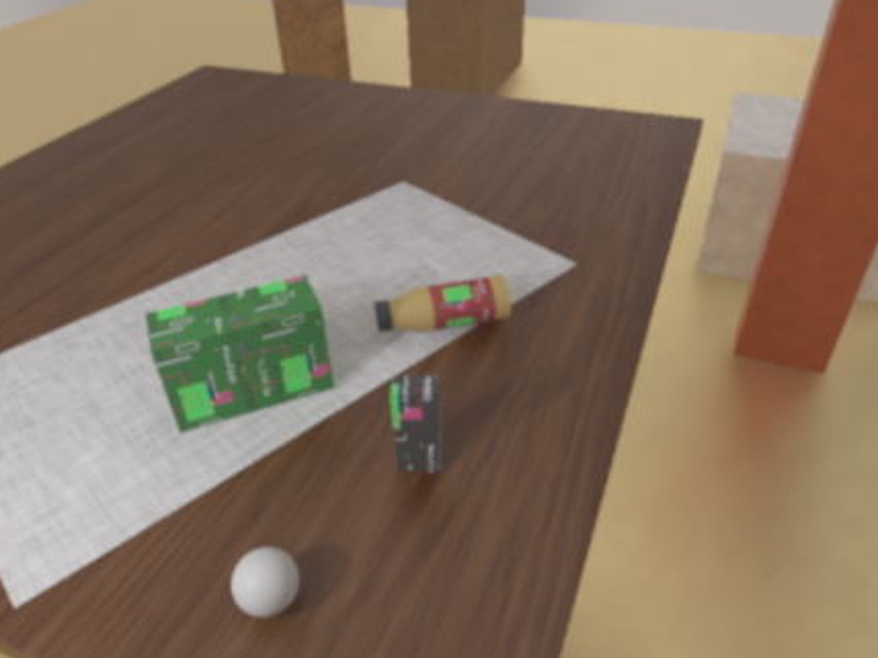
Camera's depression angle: 38°
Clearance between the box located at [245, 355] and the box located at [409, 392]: 0.10m
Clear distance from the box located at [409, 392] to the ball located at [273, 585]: 0.12m
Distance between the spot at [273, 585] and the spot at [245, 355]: 0.20m
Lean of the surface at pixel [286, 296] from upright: 90°
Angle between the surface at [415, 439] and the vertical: 0°
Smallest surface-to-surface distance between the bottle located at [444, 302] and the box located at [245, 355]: 0.06m
